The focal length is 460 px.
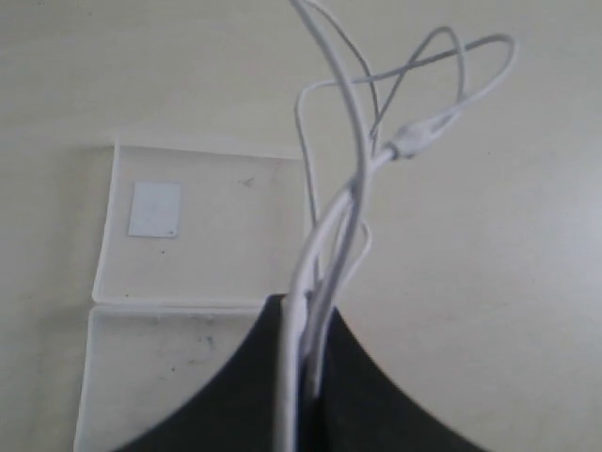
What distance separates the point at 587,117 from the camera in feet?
1.17

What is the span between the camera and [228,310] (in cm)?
24.7

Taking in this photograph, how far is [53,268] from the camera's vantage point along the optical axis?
9.36 inches

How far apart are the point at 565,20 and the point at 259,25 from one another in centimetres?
26.3

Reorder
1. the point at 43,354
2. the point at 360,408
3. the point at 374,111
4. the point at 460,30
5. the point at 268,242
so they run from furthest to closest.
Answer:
the point at 460,30 → the point at 374,111 → the point at 268,242 → the point at 43,354 → the point at 360,408

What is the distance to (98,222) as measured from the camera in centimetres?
25.1

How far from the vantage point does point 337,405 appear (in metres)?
0.07

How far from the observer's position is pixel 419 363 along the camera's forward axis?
0.850 feet

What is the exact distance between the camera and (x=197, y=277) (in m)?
0.25

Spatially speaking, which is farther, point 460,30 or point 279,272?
point 460,30

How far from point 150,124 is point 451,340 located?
21.7cm

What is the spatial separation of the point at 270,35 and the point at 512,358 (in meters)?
0.26

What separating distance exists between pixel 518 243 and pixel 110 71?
0.28 meters

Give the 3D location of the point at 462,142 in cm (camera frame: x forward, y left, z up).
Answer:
(32.3, -11.3, 4.3)

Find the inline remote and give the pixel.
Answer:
(419, 139)

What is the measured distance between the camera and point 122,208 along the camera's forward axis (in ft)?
0.84

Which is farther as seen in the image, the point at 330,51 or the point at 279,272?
the point at 330,51

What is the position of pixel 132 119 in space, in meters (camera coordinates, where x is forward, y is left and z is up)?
(0.277, 0.099, 0.051)
